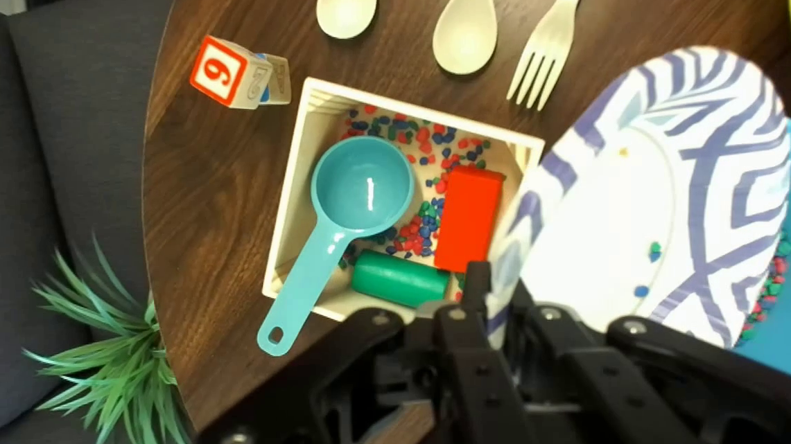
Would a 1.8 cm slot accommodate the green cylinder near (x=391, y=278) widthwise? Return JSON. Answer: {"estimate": false}
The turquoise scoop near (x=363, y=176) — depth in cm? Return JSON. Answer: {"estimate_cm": 31.8}
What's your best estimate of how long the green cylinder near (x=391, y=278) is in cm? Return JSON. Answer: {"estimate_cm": 6.1}
